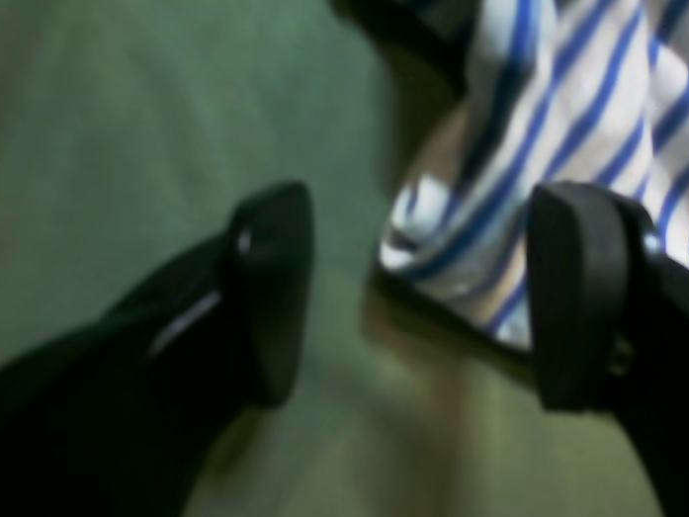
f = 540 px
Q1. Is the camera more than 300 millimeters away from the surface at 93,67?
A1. No

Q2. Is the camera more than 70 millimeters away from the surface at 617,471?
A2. Yes

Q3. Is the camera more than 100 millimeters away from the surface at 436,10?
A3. Yes

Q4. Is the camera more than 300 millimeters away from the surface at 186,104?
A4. No

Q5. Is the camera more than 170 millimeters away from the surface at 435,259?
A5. No

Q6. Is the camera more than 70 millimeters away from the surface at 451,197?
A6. Yes

